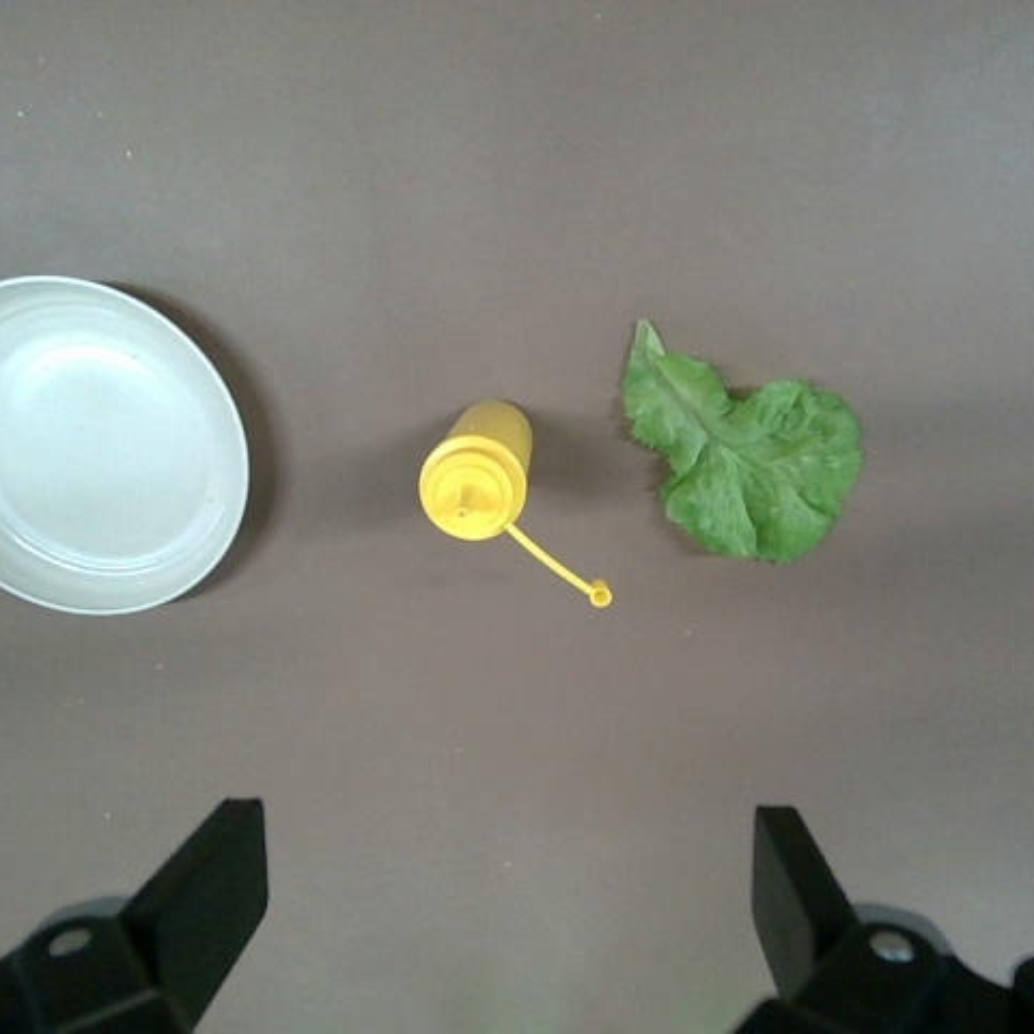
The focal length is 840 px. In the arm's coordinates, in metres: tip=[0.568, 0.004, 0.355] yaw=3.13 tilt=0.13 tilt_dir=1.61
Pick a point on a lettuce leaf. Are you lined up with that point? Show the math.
Lettuce leaf: pixel (750, 453)
Where the gripper would land: (543, 474)
Offset right in the image ≈ 0.124 m
Offset up in the image ≈ 0.014 m
Image right, in the arm's axes = (cos(yaw), sin(yaw)) = (cos(3.13), sin(3.13)) = (-1.000, 0.012)
Image up, in the arm's axes = (-sin(yaw), cos(yaw)) = (-0.012, -1.000)
Move = offset right × image right + offset up × image up = 0.124 × (-1.000, 0.012) + 0.014 × (-0.012, -1.000) = (-0.124, -0.013) m
Target = tip + move = (0.568, 0.004) + (-0.124, -0.013) = (0.444, -0.009) m
Length of the move = √((-0.124)² + (-0.013)²) = 0.125 m
Lined up (within 0.02 m)? 0.125 ≥ 0.02, so no
